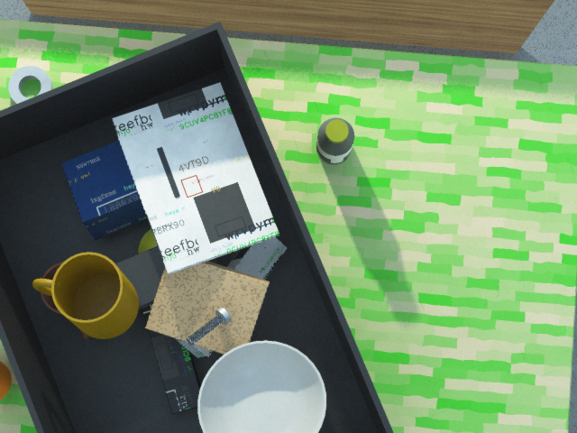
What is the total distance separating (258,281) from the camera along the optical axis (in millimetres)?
1715

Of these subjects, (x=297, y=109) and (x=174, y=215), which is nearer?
(x=174, y=215)

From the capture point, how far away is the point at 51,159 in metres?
1.885

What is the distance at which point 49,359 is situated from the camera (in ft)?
6.078

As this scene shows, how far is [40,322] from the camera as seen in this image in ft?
6.097

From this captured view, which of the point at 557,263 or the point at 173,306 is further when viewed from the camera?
the point at 557,263

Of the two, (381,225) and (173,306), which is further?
(381,225)

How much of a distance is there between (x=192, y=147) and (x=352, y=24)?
35.06 inches

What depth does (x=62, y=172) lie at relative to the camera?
1883 millimetres

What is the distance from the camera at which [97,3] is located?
2.553 m

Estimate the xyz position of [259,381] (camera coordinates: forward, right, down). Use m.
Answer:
(1.732, -0.038, 0.213)

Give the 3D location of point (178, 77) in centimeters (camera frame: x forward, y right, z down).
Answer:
(184.0, -15.2, -19.2)

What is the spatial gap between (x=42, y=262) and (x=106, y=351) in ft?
0.502

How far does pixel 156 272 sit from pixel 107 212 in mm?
113

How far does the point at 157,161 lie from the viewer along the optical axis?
173.8 centimetres

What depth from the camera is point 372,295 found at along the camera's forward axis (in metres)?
1.866

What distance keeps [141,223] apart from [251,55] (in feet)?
0.938

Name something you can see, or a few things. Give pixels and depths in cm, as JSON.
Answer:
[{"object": "mug", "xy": [93, 295], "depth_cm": 173.3}, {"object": "bolt", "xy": [210, 326], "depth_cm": 169.5}]
